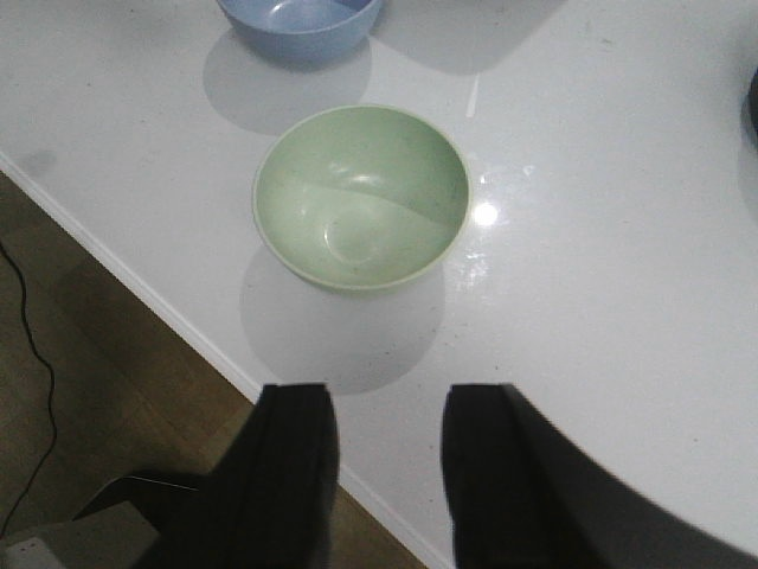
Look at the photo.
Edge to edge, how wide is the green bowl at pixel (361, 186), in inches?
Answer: That'd be about 5.1 inches.
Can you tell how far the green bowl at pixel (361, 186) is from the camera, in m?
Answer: 0.420 meters.
